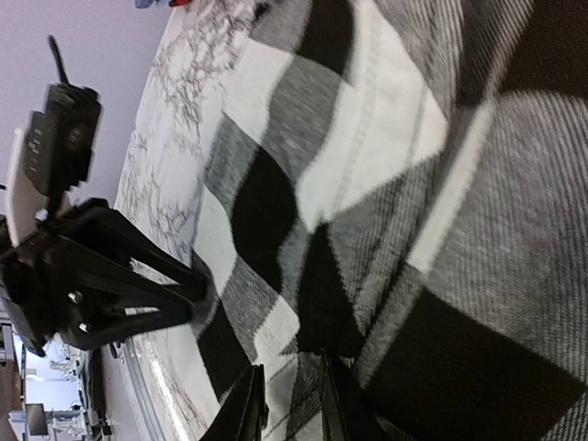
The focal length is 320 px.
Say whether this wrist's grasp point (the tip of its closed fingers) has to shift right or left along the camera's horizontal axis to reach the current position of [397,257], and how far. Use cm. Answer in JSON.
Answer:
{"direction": "right", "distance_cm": 3.2}

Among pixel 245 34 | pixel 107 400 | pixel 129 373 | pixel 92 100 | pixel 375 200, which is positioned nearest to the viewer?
pixel 375 200

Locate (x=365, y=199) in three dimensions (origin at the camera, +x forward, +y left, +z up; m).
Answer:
(0.100, -0.025, 0.006)

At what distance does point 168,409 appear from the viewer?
0.254 metres

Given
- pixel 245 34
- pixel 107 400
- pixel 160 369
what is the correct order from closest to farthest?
pixel 245 34 → pixel 160 369 → pixel 107 400

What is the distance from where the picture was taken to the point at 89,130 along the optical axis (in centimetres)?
14.0

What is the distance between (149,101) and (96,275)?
1.310 ft

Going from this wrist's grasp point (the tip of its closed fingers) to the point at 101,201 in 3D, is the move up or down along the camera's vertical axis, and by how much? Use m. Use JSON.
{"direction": "up", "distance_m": 0.063}

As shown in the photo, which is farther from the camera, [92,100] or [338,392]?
[92,100]

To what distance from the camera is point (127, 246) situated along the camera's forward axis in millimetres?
167

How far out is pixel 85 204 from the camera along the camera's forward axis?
7.14 inches

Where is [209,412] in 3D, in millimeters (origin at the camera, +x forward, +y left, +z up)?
(189, 53, -136)

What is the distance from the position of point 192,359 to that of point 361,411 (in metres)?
0.185

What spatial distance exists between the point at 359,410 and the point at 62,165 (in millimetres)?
161

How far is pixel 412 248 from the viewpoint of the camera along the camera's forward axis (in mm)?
86

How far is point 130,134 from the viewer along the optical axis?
0.556 meters

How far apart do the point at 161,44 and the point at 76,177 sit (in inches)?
17.28

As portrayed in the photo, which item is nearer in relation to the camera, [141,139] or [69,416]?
[141,139]

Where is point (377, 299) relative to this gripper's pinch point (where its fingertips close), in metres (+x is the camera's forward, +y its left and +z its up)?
(0.001, -0.028, 0.026)

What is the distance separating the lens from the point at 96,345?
0.485 feet

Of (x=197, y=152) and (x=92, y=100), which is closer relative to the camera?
(x=92, y=100)

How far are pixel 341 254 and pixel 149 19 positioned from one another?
1.970 feet

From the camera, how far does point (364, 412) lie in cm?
6.4

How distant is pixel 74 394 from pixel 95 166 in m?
3.378

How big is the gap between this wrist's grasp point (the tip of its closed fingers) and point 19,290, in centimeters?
14.2

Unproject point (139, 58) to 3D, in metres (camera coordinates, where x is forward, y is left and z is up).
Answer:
(0.501, 0.277, 0.301)

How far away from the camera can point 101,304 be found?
0.154 metres
